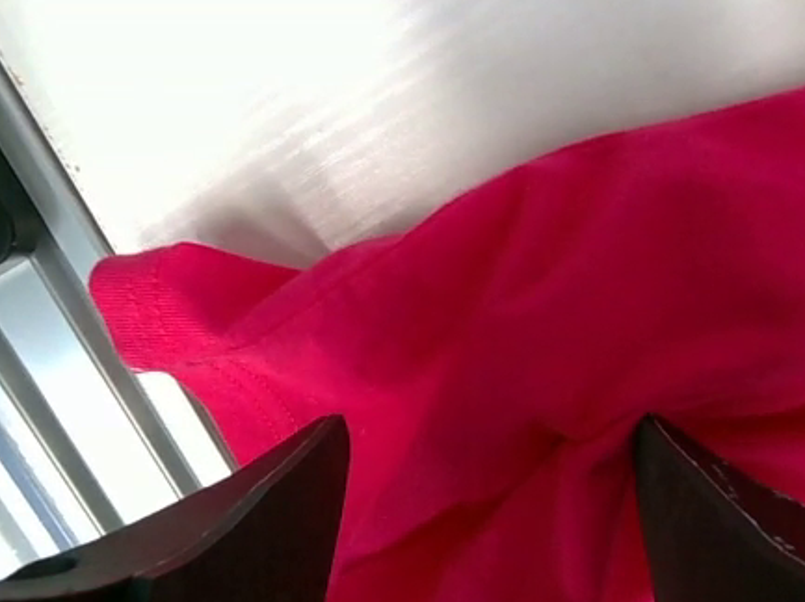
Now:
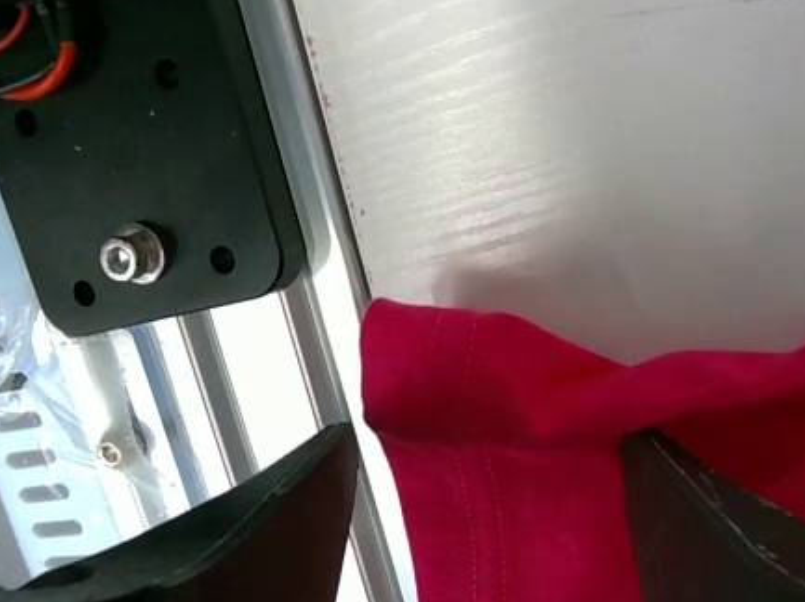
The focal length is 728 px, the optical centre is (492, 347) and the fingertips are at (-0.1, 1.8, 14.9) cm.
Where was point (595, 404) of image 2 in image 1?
[281, 302]
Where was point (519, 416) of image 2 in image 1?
[225, 325]
